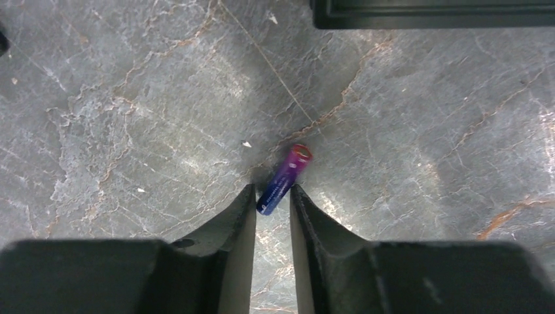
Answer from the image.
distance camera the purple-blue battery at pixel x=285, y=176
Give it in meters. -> The camera is 0.141 meters from the purple-blue battery at pixel x=285, y=176.
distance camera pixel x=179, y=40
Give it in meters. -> The camera is 0.112 meters from pixel x=179, y=40.
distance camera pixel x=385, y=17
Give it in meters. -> The camera is 0.069 meters from pixel x=385, y=17.
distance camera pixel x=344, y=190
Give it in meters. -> The camera is 0.150 meters from pixel x=344, y=190.
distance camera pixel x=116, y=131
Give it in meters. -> The camera is 0.140 meters from pixel x=116, y=131.
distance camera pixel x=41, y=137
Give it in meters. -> The camera is 0.145 meters from pixel x=41, y=137.
